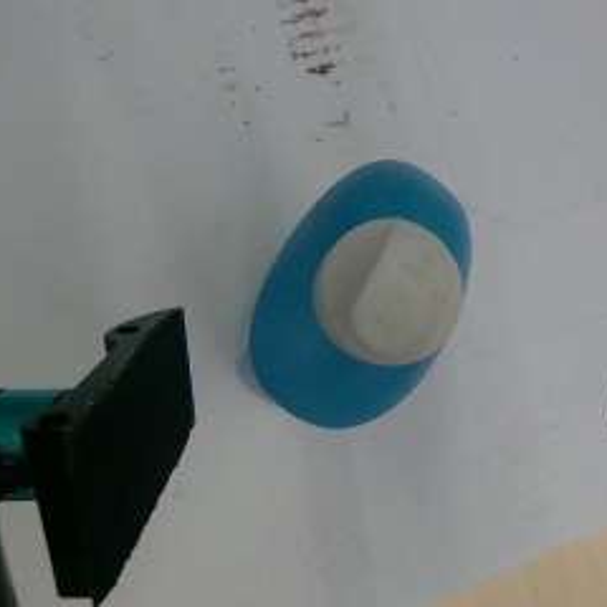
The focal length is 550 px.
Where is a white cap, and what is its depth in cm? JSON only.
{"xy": [388, 294], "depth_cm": 10.9}
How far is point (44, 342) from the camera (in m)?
0.275
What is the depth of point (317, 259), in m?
0.131
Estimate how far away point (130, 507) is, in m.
0.079
